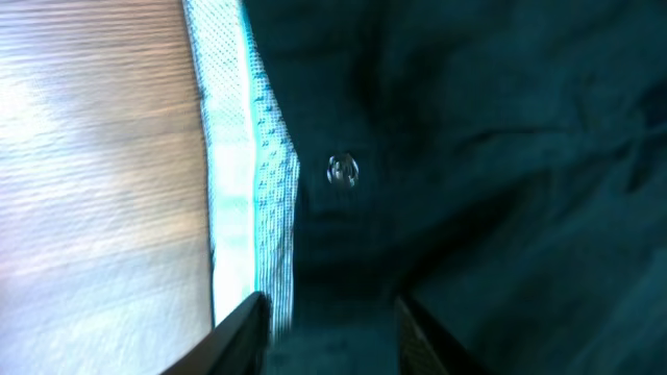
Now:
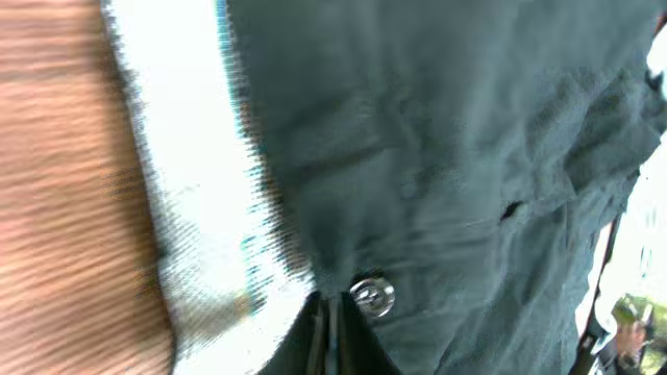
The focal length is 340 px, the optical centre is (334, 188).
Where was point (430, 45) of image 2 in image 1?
out of view
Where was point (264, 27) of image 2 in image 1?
out of view
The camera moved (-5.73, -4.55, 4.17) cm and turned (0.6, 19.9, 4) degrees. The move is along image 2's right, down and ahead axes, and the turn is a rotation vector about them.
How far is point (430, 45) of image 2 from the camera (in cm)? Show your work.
Same point in image 1: out of view, so can't triangulate
Depth by eye: about 13.1 cm
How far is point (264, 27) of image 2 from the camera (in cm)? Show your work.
Same point in image 1: out of view, so can't triangulate
Depth by eye: about 8.8 cm
